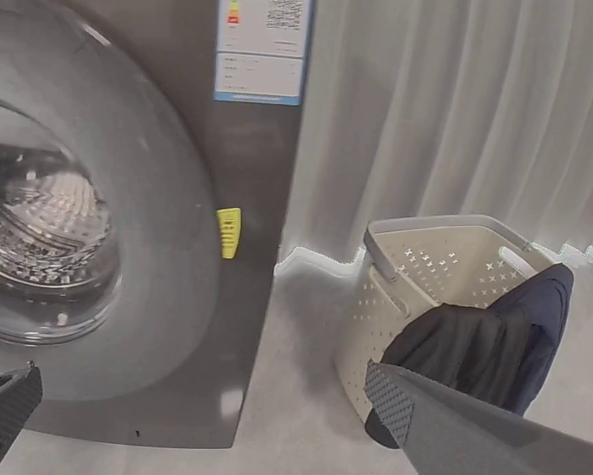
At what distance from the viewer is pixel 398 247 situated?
73.1 cm

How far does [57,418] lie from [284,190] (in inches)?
20.77

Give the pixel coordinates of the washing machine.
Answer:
(130,15)

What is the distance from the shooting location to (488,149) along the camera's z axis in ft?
3.355

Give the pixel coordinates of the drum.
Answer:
(3,210)

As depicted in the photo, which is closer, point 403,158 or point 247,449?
point 247,449

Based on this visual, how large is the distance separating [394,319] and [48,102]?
0.561m

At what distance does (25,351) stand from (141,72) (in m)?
0.384

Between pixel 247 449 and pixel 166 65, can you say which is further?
pixel 247 449

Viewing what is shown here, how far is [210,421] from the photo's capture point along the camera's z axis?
507 millimetres

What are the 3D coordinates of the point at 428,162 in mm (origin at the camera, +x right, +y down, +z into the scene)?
(380, -202, 985)

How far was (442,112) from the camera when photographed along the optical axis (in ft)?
2.997

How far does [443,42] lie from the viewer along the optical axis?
0.835 meters

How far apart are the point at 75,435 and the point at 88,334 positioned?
0.308 meters

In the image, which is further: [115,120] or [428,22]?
[428,22]

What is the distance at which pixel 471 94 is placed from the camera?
0.981m

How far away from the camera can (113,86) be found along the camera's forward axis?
0.222 m

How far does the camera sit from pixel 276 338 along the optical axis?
84.8 cm

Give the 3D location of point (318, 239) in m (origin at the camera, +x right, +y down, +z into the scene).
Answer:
(0.069, 0.006, 1.125)
